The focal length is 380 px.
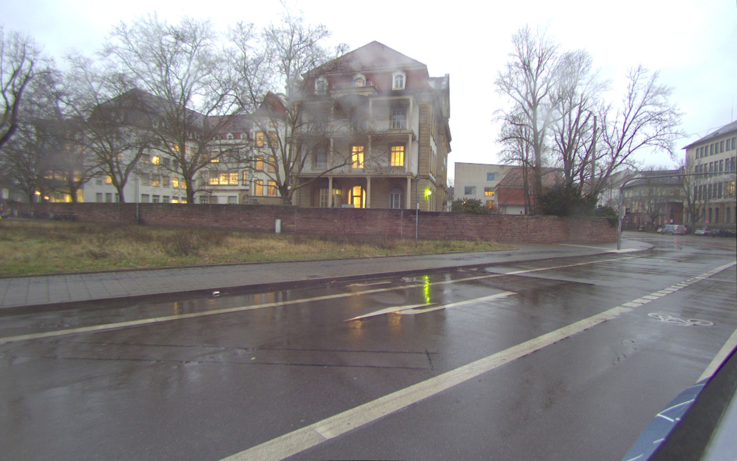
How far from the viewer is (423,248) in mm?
18445

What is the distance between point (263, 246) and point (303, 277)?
232 inches

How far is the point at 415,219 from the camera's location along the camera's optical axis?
1204 inches

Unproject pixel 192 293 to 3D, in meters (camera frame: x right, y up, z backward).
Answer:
(-3.58, -1.35, -7.96)

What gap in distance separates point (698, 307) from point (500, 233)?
2398 centimetres

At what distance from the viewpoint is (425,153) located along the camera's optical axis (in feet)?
140

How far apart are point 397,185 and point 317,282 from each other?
114 ft

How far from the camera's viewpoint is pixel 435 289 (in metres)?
9.12

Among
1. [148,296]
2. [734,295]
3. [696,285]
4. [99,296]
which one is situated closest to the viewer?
[99,296]

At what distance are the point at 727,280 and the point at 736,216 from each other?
85371 millimetres

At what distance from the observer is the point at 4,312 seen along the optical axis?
6107 mm

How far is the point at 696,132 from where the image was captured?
2940 cm

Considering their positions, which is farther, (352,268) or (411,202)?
(411,202)

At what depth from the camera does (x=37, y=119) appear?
33105 mm

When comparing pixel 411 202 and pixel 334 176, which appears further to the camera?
pixel 334 176

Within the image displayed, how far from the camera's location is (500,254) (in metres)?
18.4

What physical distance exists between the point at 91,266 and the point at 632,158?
134 feet

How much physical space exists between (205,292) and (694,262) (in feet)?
67.6

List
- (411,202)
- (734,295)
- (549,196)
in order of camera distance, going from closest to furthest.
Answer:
(734,295) → (549,196) → (411,202)

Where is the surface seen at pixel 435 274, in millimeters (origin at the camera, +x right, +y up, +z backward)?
(2262, -1455, -11937)

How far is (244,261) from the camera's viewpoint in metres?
11.8

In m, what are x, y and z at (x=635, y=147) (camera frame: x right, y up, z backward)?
(23.55, 6.54, -32.96)
